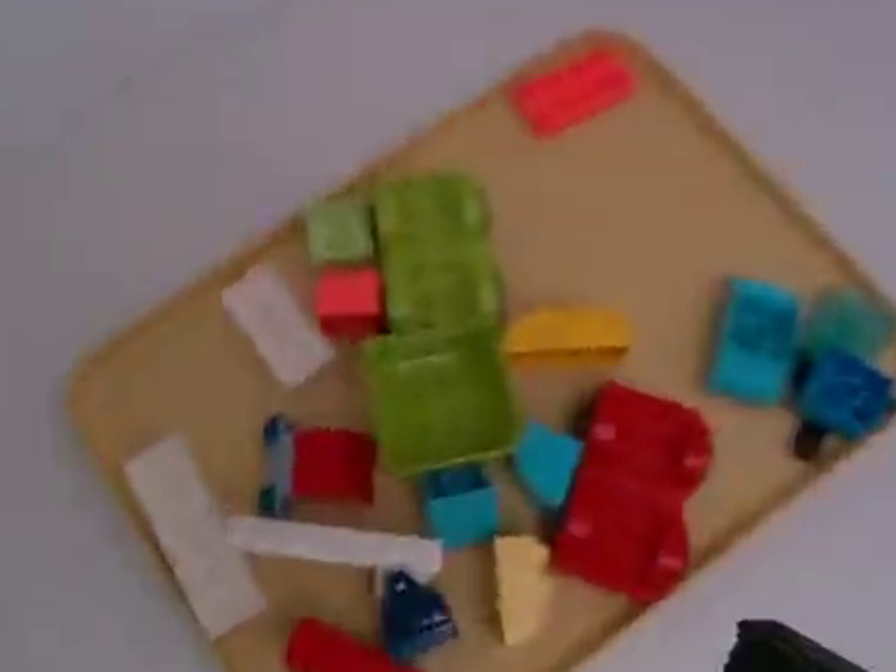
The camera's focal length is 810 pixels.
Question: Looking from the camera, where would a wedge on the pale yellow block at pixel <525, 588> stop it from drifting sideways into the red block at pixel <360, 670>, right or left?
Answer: Left.

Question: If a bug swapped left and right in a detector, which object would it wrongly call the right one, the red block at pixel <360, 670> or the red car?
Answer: The red block.

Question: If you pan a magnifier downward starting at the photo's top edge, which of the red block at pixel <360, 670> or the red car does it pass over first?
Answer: The red car.

